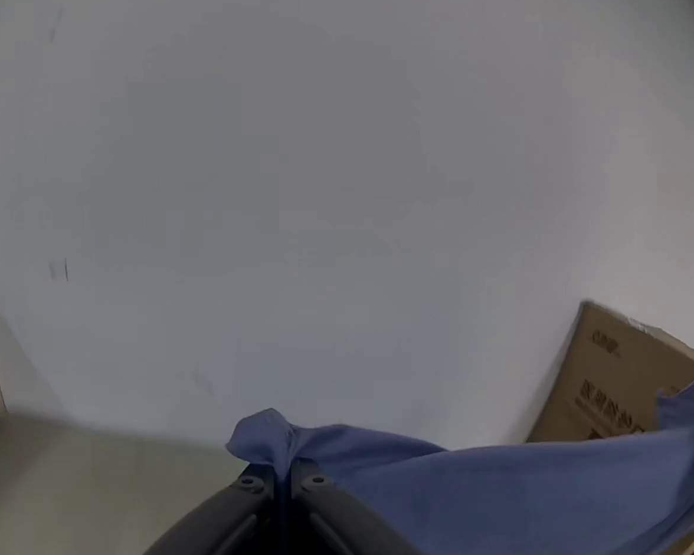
(1) Please compute the straight-line distance between the spot at pixel x=523, y=294 and the spot at pixel x=366, y=128. [millimetres]
Solution: about 504 millimetres
(2) What's the depth of the spot at pixel x=364, y=101 in this frame? [millimetres]
Solution: about 578 millimetres
(3) Measure the straight-line distance from the spot at pixel x=56, y=366 to the spot at pixel x=383, y=199. [millimetres]
Solution: about 797 millimetres
